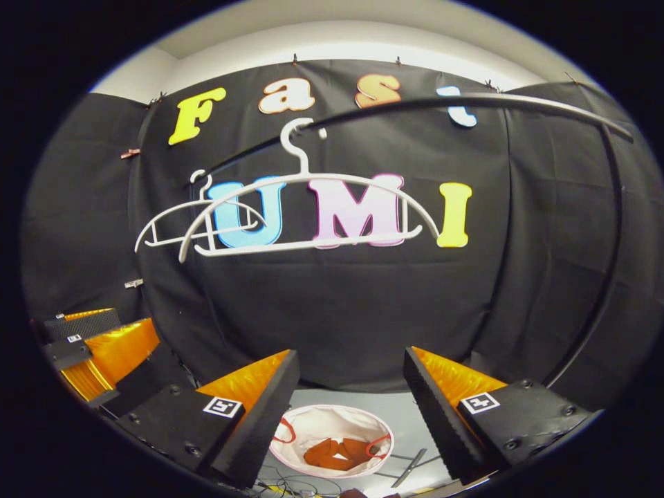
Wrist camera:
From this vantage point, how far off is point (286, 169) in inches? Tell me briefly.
Looks like 30.5 in.

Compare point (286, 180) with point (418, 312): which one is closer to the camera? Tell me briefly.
Going with point (286, 180).

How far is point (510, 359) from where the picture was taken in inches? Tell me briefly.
Around 28.9 in.

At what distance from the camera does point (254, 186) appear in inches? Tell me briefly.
I'd say 10.0 in.

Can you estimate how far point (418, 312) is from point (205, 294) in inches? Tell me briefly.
The distance is about 37.8 in.

